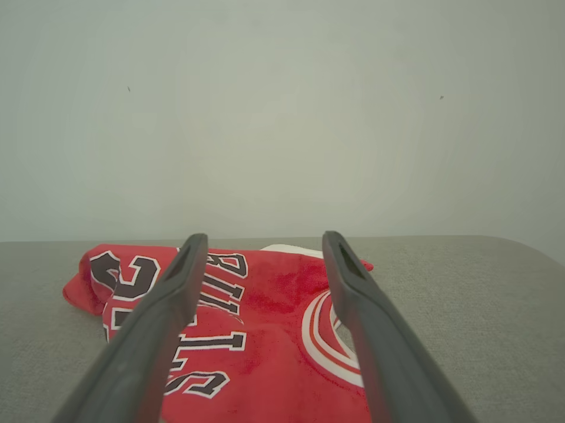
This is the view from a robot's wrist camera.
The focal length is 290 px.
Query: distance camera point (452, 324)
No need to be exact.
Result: around 26 centimetres
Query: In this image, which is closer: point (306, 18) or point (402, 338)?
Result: point (402, 338)
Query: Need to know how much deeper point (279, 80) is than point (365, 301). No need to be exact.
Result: around 46 centimetres
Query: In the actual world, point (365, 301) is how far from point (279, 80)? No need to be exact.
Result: around 53 centimetres
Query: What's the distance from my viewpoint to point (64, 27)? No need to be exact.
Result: around 53 centimetres
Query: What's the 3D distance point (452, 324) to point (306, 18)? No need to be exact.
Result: around 51 centimetres
